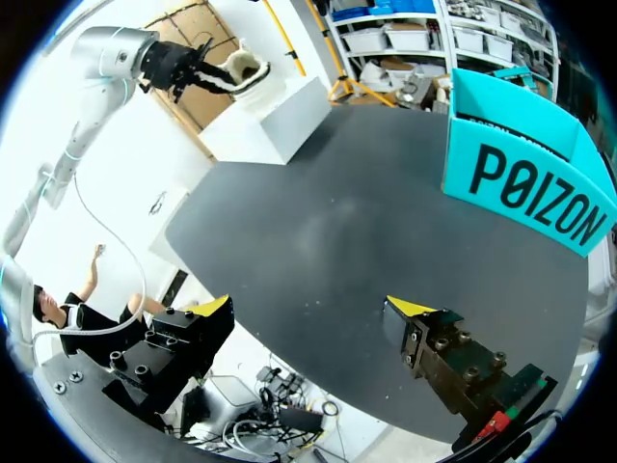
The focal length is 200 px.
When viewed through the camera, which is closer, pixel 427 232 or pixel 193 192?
pixel 427 232

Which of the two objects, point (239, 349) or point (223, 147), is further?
point (239, 349)

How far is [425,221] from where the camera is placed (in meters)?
0.30

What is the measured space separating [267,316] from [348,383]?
0.556 feet

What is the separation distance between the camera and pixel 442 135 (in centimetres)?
37.6

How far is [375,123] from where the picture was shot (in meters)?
0.48

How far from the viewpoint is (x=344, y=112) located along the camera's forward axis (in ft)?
1.86

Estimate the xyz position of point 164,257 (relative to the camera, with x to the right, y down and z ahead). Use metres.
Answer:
(-0.945, 0.179, 1.067)

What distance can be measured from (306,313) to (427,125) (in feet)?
1.68

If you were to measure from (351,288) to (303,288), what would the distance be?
7.8cm

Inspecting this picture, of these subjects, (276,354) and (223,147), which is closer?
(276,354)

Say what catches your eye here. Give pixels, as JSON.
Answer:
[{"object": "shoe", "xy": [246, 71]}]

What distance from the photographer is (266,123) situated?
423 mm

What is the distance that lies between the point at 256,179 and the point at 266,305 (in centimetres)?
34.1

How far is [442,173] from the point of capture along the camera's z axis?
0.33 m

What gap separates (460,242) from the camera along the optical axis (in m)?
0.25

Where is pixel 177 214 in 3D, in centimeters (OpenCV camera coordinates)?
(-48.8, -5.4, 63.7)

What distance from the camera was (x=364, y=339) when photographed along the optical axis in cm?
24.3
